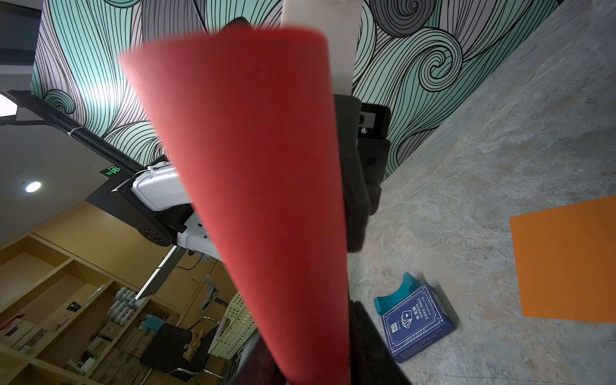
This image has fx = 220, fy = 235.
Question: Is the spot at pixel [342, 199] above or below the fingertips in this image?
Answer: above

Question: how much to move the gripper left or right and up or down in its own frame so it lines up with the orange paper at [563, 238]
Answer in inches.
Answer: right by 10.3 in; down by 2.2 in

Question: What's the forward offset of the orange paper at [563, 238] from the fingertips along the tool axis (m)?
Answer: 0.121 m

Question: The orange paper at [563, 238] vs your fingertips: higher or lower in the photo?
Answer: higher

